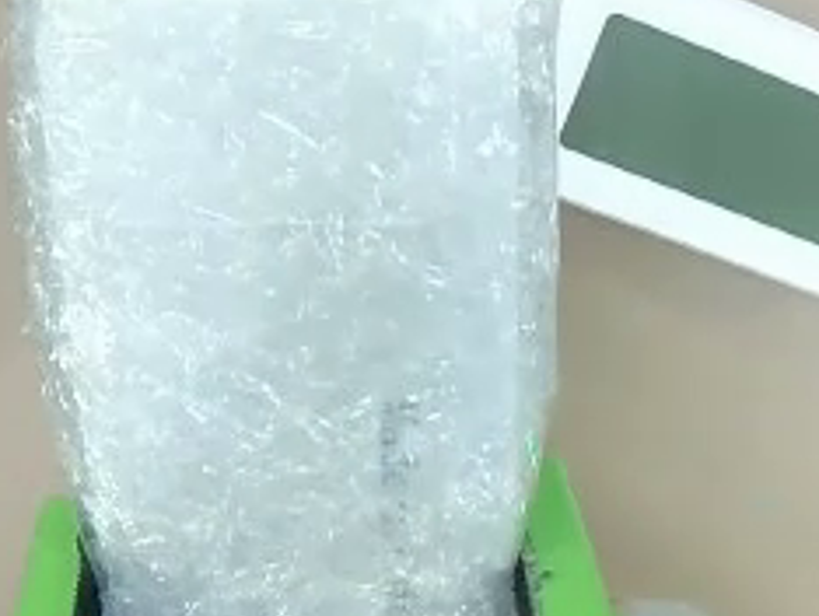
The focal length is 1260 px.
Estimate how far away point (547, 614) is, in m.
0.122
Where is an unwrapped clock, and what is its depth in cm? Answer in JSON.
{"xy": [754, 127], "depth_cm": 33.9}
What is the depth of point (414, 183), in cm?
11.7
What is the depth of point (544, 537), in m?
0.132
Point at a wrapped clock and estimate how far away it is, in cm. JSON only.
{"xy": [295, 386], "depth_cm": 12.5}
